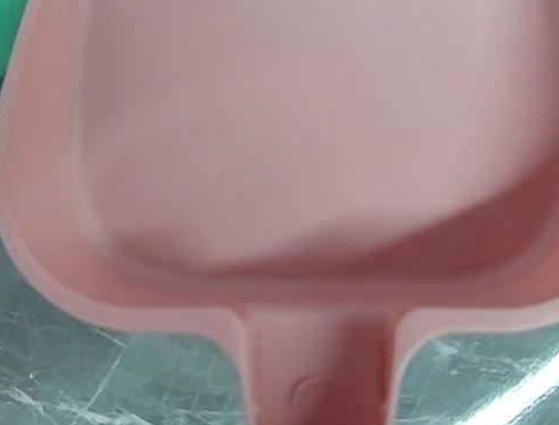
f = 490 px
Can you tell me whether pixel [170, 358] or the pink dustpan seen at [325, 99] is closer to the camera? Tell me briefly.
The pink dustpan seen at [325, 99], I think.
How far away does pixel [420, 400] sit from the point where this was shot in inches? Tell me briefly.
Estimated at 10.0 inches.
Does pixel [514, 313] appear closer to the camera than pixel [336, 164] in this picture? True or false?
True.
